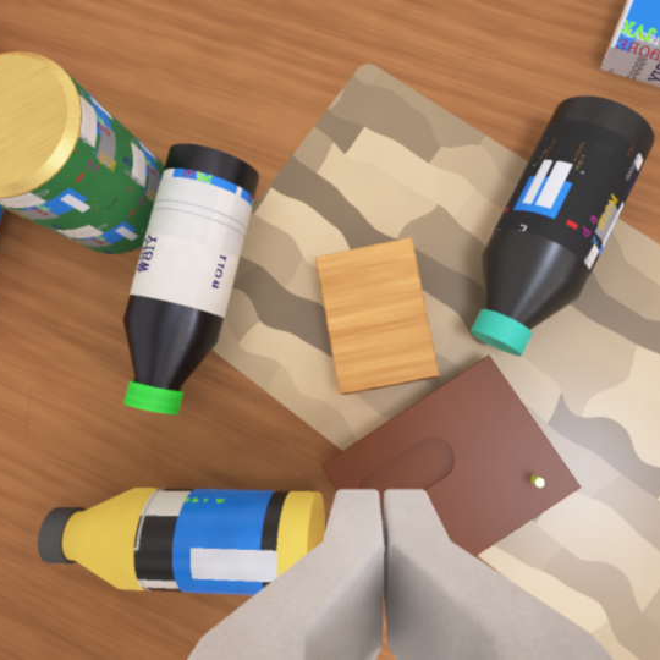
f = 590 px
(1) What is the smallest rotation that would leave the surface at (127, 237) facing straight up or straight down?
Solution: about 90 degrees
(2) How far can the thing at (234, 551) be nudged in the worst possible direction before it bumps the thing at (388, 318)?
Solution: about 5 cm
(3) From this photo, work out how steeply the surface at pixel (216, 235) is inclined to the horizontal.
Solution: about 48 degrees
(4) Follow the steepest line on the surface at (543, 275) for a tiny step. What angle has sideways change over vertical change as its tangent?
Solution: about 59 degrees
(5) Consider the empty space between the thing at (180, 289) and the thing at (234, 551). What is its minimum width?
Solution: about 4 cm
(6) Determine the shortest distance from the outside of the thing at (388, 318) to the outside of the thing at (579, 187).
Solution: about 2 cm
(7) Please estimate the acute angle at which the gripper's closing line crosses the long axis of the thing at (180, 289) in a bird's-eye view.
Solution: about 78 degrees
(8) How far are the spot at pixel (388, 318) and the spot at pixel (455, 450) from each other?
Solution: about 8 cm
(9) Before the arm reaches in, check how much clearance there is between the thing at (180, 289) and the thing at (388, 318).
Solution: about 4 cm
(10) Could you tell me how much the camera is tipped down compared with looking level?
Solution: about 78 degrees
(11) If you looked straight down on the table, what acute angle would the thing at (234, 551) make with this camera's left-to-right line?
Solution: about 1 degree
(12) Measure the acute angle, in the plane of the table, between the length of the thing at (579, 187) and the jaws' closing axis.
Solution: about 63 degrees
